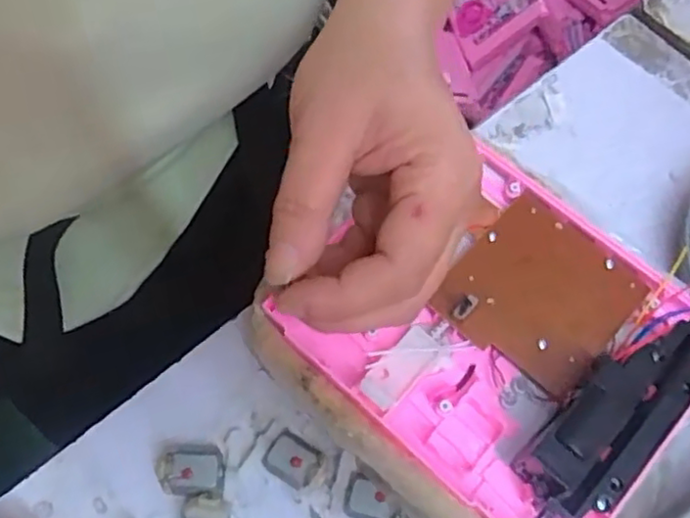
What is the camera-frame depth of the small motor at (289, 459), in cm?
29.9
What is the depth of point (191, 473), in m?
0.291
